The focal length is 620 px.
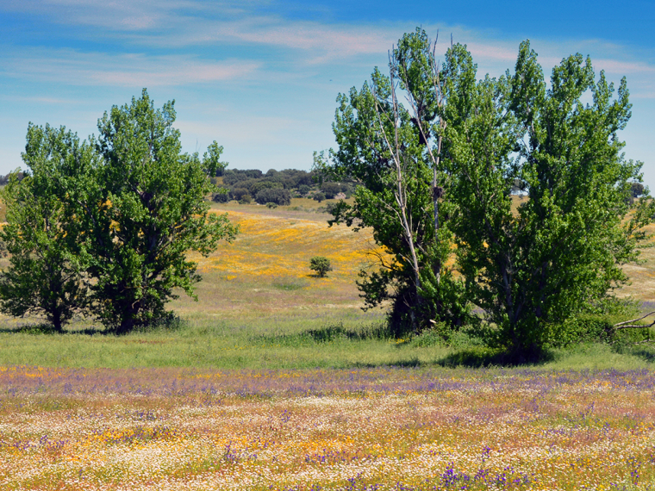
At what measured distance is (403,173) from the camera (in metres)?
35.9

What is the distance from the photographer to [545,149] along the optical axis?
26.9 m

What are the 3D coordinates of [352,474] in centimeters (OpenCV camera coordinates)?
(39, 356, 959)

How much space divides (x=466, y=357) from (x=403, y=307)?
1004 centimetres

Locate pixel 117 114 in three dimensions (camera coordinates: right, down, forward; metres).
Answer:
(-13.75, -8.60, 41.80)

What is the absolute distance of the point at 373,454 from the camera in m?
10.8

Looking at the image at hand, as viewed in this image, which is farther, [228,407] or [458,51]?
[458,51]

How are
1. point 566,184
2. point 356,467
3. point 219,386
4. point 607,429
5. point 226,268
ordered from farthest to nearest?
point 226,268, point 566,184, point 219,386, point 607,429, point 356,467

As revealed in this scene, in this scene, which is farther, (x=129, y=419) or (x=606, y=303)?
(x=606, y=303)

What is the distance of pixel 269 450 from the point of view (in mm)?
11250

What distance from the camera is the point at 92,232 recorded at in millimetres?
41828

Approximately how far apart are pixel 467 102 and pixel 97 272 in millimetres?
26542

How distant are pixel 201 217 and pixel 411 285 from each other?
1527 cm

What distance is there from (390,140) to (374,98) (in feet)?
8.81

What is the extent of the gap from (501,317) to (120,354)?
18.4 meters

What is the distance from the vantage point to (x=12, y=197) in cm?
4170

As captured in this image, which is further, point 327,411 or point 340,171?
point 340,171

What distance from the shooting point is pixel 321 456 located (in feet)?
35.2

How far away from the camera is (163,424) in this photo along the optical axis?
45.7 feet

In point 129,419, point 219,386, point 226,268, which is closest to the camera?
point 129,419

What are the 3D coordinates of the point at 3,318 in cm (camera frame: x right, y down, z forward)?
(-2576, 582, 5141)

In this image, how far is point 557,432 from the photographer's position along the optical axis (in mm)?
11760

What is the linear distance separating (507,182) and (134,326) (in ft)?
90.7
